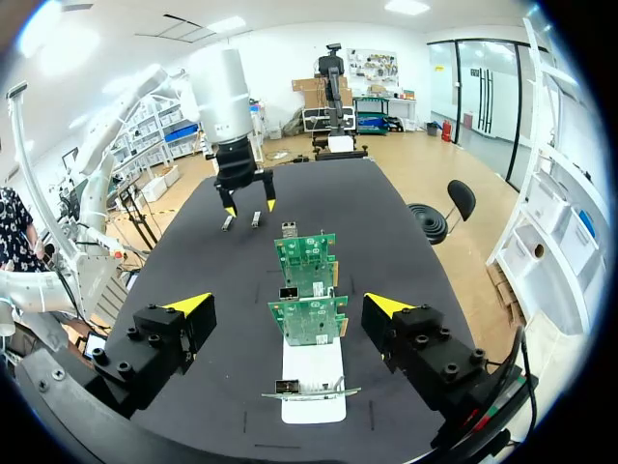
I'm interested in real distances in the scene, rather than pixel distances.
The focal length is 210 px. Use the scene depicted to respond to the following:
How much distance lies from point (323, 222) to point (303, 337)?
0.958 ft

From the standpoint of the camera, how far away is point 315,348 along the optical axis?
0.792 ft

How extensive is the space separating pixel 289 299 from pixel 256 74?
150.21 inches

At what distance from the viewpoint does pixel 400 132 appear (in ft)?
11.214

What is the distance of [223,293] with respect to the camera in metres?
0.341

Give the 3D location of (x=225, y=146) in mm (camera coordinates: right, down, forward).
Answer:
(-132, -148, 346)

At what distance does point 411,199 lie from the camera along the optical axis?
5.610ft

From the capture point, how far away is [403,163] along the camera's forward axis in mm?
2306

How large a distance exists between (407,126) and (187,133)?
4558mm

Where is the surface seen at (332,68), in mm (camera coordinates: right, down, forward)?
(381, -1653, 1649)

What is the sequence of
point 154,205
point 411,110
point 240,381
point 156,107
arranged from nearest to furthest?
point 240,381 → point 154,205 → point 156,107 → point 411,110

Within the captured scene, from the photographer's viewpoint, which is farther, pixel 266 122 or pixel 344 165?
pixel 266 122

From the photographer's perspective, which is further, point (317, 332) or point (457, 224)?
point (457, 224)

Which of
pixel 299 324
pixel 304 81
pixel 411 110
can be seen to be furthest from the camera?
pixel 411 110

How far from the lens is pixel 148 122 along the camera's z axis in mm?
3407

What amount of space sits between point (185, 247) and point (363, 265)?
16.17 inches

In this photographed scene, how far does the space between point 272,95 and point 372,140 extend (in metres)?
1.898

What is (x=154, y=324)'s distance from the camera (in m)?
0.056

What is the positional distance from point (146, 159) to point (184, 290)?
15.495 ft

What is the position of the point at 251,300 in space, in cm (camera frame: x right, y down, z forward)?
(-7.6, 12.7, 32.5)

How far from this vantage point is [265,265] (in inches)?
15.15

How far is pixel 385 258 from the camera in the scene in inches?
13.91

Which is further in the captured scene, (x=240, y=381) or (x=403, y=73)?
(x=403, y=73)
